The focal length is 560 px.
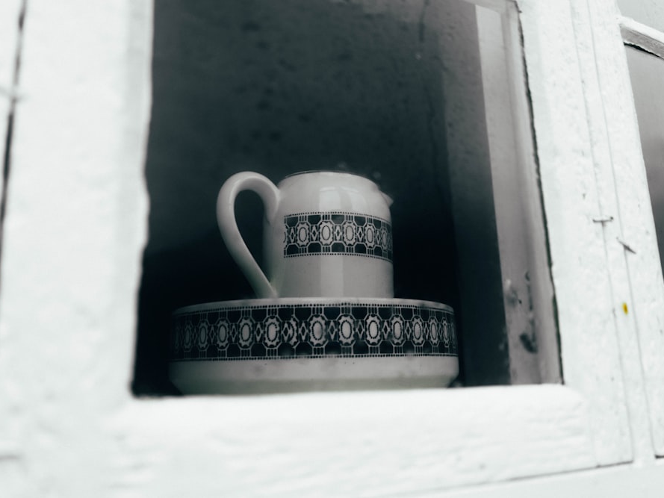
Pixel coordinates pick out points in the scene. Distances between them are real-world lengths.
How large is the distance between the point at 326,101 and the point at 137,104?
0.27 meters

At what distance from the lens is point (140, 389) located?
9.5 inches

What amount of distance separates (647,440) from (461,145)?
23 cm

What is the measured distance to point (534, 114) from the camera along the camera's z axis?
327mm

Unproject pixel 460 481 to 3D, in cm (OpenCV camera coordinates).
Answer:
(5, 10, 24)

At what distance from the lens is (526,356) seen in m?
0.32

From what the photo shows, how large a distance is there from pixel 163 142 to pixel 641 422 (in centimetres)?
35

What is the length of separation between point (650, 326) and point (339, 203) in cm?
20

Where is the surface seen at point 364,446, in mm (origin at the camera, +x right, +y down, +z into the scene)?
(13, 79, 222)

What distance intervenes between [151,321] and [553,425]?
0.25 meters

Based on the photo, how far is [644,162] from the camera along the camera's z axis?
0.38 meters

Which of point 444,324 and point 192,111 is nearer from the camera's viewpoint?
point 444,324

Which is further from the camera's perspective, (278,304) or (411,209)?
(411,209)

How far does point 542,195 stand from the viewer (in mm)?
315

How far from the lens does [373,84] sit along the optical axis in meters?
0.46

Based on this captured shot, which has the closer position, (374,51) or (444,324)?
(444,324)

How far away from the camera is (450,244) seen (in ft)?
1.36

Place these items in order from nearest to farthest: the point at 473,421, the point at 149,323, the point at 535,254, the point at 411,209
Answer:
the point at 473,421 < the point at 535,254 < the point at 149,323 < the point at 411,209

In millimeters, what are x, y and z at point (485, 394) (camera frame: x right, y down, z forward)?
(72, 68, 260)

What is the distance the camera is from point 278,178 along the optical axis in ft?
1.45

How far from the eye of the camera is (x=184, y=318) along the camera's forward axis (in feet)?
1.03

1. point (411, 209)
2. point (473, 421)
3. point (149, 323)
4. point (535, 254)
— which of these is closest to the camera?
point (473, 421)

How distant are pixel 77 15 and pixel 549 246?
25 cm
